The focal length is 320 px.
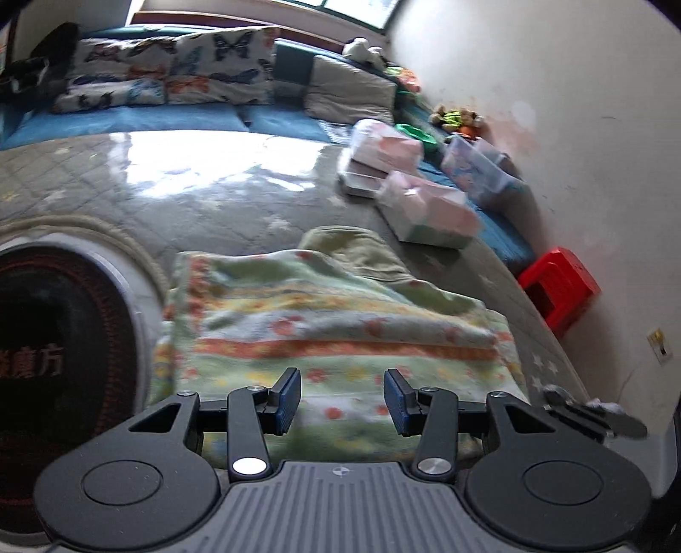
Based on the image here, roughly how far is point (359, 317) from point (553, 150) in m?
1.782

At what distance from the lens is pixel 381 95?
1.743 metres

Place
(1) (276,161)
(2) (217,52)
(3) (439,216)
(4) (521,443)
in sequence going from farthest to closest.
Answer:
(2) (217,52), (1) (276,161), (3) (439,216), (4) (521,443)

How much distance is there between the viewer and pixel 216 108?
1243 mm

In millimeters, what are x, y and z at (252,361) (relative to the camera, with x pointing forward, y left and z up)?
(187, 56, -38)

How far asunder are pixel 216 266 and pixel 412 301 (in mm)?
175

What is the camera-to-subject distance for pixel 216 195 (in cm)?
30.5

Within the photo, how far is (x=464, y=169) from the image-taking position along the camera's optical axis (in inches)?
60.62

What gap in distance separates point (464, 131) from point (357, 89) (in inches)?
28.03

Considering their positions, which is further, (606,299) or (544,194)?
(544,194)

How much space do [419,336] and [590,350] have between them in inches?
64.01

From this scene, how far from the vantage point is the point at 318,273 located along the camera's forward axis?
0.826 feet

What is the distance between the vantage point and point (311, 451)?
0.527 feet

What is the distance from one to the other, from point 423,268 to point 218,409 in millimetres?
309

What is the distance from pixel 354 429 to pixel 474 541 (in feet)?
0.478

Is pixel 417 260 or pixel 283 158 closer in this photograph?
pixel 417 260

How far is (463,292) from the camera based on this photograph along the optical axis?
36.6 cm

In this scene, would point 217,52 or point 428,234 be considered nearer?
point 428,234

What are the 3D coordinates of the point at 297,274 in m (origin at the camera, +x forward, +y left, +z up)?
(0.239, 0.034, 0.019)

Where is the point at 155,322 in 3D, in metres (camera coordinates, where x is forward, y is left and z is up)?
(0.192, 0.130, -0.016)

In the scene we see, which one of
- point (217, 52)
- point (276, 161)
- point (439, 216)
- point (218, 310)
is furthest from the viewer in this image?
point (217, 52)

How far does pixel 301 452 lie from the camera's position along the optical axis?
0.519ft

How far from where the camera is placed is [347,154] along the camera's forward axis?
50.9cm
